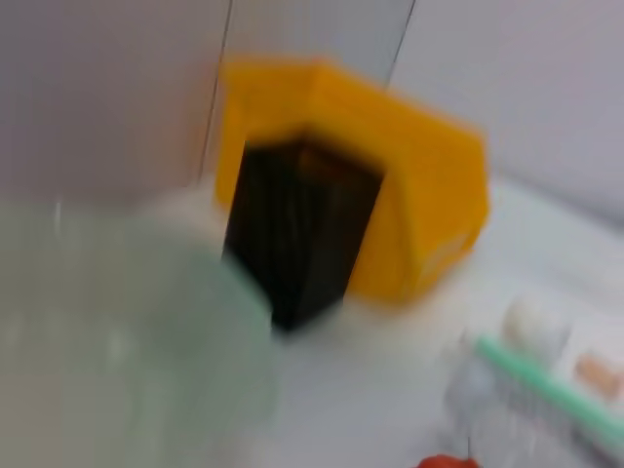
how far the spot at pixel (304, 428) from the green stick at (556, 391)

Estimated: 19.1 cm.

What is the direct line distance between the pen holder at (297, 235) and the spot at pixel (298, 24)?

They're about 30.3 cm apart.

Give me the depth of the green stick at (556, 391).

Approximately 41.7 cm.

